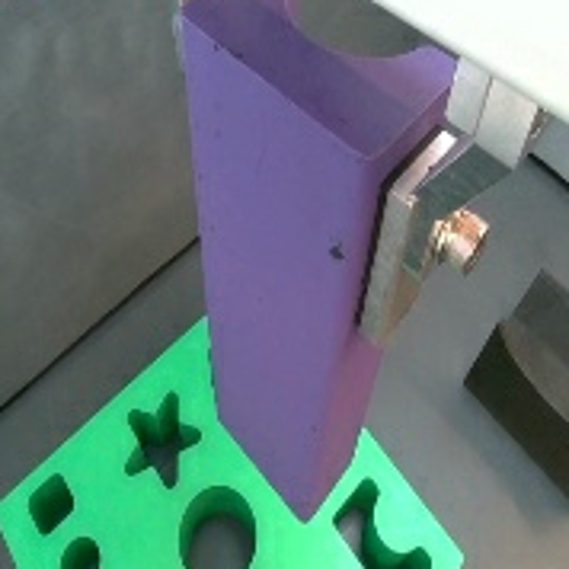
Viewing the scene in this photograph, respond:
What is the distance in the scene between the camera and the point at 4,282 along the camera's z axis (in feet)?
1.285

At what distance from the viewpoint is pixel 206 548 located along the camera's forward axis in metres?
0.359

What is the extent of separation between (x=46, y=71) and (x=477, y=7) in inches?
16.02

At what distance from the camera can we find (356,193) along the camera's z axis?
111 millimetres

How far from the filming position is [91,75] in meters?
0.421

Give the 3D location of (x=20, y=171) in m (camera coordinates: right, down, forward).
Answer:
(-0.210, -0.068, 0.394)

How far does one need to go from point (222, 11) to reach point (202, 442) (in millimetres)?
263

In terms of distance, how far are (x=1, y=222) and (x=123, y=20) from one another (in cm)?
16.3

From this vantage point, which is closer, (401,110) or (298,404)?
(401,110)

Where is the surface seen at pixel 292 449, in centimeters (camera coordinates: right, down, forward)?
(0.3, 4.8, 19.3)

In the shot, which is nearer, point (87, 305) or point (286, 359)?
point (286, 359)

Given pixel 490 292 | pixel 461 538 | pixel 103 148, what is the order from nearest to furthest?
1. pixel 461 538
2. pixel 103 148
3. pixel 490 292

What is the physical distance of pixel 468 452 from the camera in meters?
0.411

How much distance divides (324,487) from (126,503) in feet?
0.577

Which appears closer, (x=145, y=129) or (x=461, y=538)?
(x=461, y=538)

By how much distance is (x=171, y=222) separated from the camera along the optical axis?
47.6cm

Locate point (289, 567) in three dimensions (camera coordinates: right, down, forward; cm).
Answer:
(0.3, 13.7, 31.6)

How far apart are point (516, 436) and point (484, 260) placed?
5.59 inches

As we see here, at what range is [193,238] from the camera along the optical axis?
49.1 centimetres

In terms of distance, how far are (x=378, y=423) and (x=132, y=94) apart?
302 millimetres

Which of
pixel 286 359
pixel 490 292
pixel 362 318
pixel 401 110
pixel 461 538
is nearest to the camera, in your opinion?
pixel 401 110

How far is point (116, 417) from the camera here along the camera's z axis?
0.354 m

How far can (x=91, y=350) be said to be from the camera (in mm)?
434
